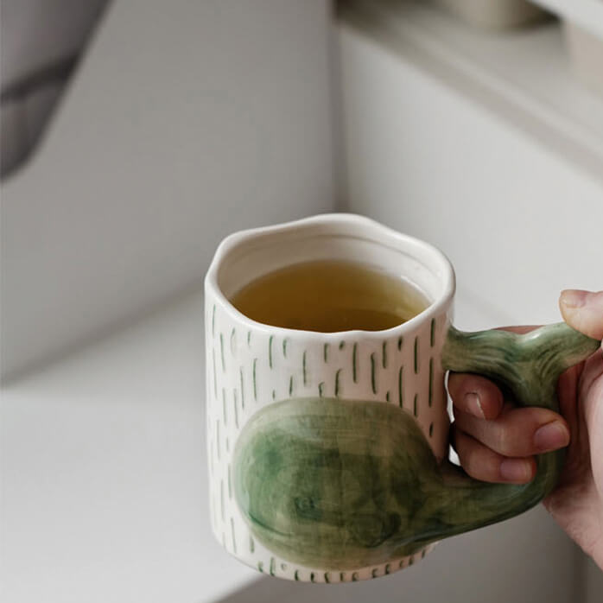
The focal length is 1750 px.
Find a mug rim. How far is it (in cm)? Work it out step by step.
Location: (332, 220)
Edges: (209, 269), (454, 274)
Apparent span = sqrt((454 - 209)^2 + (274 - 269)^2) = 245 px
Physical span: about 8.4 cm
Distance = focal length * physical span / apparent span = 1750 * 8.4 / 245 = 60.0 cm
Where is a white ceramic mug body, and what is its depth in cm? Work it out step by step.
Location: (316, 359)
Edges: (244, 561), (368, 219)
Apparent span = sqrt((368 - 244)^2 + (561 - 219)^2) = 364 px
Physical span: about 12.2 cm
Distance = focal length * physical span / apparent span = 1750 * 12.2 / 364 = 58.7 cm
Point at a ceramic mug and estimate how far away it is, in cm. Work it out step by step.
Location: (353, 414)
Edges: (274, 573), (433, 248)
Apparent span = sqrt((433 - 274)^2 + (573 - 248)^2) = 362 px
Physical span: about 12.1 cm
Distance = focal length * physical span / apparent span = 1750 * 12.1 / 362 = 58.5 cm
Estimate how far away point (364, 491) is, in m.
0.582
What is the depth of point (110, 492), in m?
0.788
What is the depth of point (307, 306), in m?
0.624
